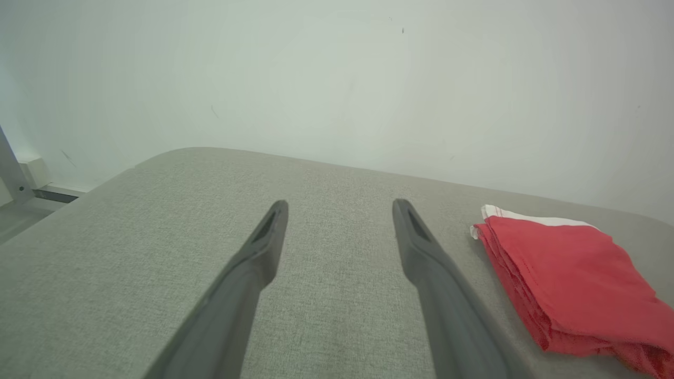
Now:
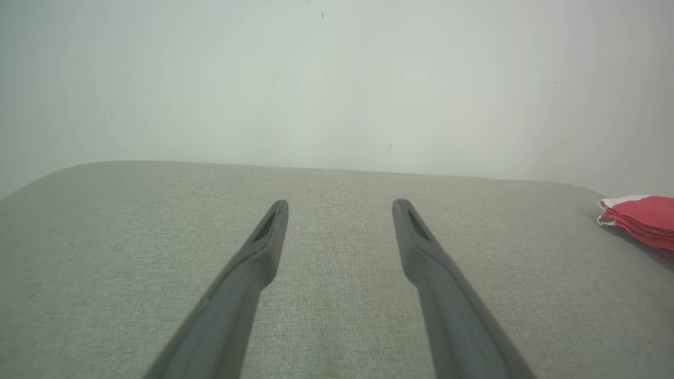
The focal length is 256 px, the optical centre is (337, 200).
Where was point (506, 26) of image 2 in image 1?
[592, 46]
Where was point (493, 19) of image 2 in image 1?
[578, 38]
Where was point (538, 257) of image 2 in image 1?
hidden
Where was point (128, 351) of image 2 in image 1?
hidden
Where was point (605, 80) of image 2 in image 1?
out of view
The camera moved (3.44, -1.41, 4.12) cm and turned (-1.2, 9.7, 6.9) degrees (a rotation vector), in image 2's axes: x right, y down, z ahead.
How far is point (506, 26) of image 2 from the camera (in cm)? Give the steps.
In image 1: (592, 46)
Lens distortion: too large to triangulate
Depth ≈ 53.1 cm
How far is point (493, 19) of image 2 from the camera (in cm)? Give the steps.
In image 1: (578, 38)
Lens distortion: too large to triangulate
Depth ≈ 52.1 cm
